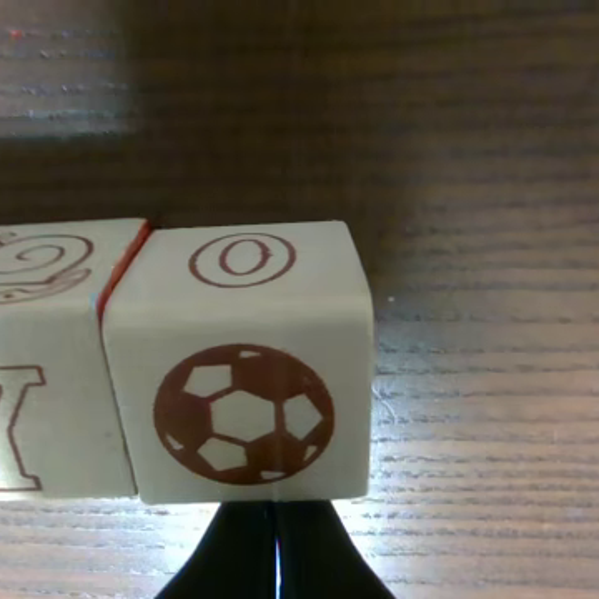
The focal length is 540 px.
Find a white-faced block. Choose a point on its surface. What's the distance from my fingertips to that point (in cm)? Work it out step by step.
Where the fingertips would meet: pixel (265, 495), depth ≈ 9.5 cm
White-faced block: pixel (240, 321), depth ≈ 5.9 cm
Ahead = object depth - fingertip depth = 5.9 - 9.5 = -3.6 cm
Right of the fingertips ≈ -0.3 cm
Down from the fingertips ≈ -3.2 cm
Straight-line distance = √(ahead² + right² + down²) = √((-3.6)² + (-0.3)² + (-3.2)²) = 4.8 cm
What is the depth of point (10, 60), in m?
0.075
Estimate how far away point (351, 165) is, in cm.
8.1
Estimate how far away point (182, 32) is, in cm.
7.3
